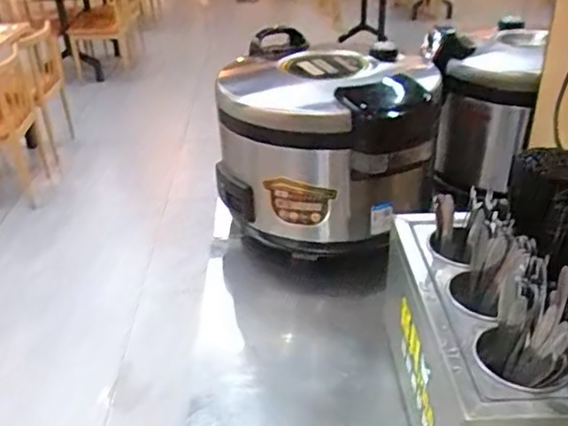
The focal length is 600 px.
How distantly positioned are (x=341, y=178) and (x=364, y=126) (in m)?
0.118

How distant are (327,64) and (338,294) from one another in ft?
1.551

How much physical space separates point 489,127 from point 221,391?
29.70 inches

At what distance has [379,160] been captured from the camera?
104.2 centimetres

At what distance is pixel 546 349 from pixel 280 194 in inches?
23.40

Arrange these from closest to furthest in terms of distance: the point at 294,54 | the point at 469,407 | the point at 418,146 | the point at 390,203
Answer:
1. the point at 469,407
2. the point at 418,146
3. the point at 390,203
4. the point at 294,54

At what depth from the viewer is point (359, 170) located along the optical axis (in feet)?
3.508

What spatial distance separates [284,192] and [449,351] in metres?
0.534

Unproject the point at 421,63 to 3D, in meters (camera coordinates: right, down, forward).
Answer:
(0.299, -0.326, 1.297)

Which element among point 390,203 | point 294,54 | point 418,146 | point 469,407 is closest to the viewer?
point 469,407

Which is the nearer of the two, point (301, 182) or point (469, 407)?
point (469, 407)

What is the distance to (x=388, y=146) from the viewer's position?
1.021 m

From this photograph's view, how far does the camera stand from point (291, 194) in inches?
44.22

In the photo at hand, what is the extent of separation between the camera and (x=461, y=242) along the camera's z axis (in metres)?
0.896

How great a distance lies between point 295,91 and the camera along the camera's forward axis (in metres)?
1.225

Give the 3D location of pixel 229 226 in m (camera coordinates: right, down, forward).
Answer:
(-0.117, 0.029, 1.280)

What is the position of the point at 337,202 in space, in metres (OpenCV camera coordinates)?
(0.103, -0.020, 1.151)

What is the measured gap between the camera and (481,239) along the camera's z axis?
79.8 centimetres

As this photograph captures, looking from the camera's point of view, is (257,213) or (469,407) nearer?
(469,407)

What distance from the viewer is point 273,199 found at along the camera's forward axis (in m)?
1.133

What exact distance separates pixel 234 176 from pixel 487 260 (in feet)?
1.815

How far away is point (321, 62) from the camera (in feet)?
4.063
